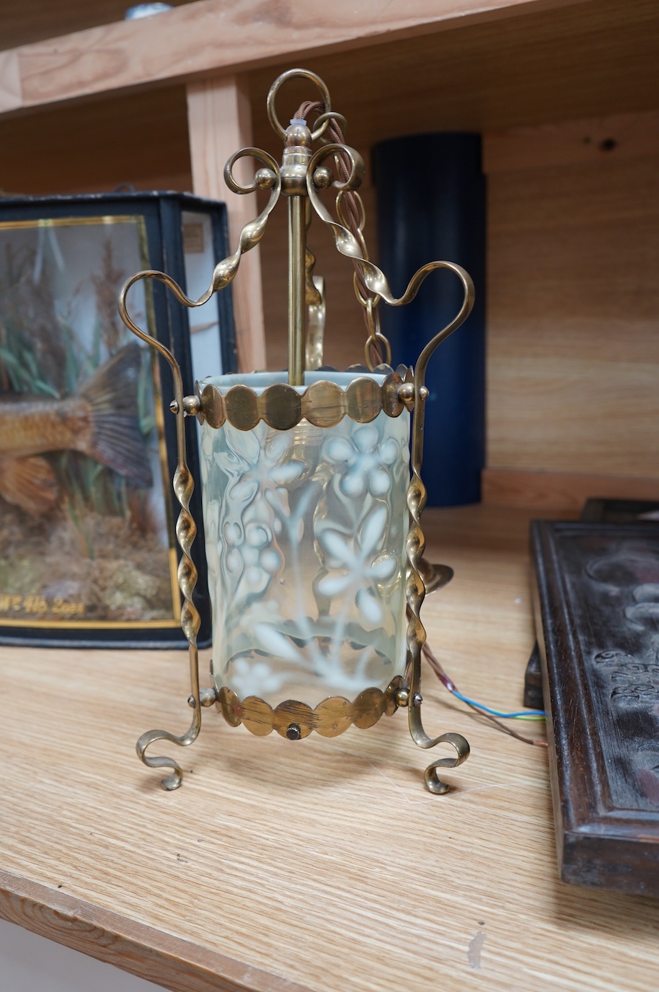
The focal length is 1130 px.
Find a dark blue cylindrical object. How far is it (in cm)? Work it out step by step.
Pixel: (414, 240)
Endpoints: (423, 136), (456, 502)
Size in pixels = √((456 - 423)² + (502 - 136)²) = 367 px
Physical size ≈ 30.2 cm
Depth = focal length · physical size / size in pixels = 1130 · 30.2 / 367 = 93.0 cm
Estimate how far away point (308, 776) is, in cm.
54.3
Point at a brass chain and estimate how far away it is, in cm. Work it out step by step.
Pixel: (355, 227)
Endpoints: (319, 102), (383, 362)
Size in pixels = √((383 - 319)² + (362 - 102)²) = 268 px
Physical size ≈ 13.6 cm
Depth = focal length · physical size / size in pixels = 1130 · 13.6 / 268 = 57.3 cm
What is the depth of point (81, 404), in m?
0.661
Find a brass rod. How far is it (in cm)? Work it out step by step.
Pixel: (296, 288)
Endpoints: (296, 198), (296, 384)
Size in pixels = 384 - 198 = 186 px
Physical size ≈ 9.0 cm
Depth = focal length · physical size / size in pixels = 1130 · 9.0 / 186 = 54.7 cm
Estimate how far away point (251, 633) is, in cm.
54.3
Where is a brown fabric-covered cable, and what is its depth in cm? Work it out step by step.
Pixel: (349, 198)
Endpoints: (317, 100), (383, 358)
Size in pixels = √((383 - 317)² + (358 - 100)²) = 266 px
Physical size ≈ 13.2 cm
Depth = focal length · physical size / size in pixels = 1130 · 13.2 / 266 = 56.1 cm
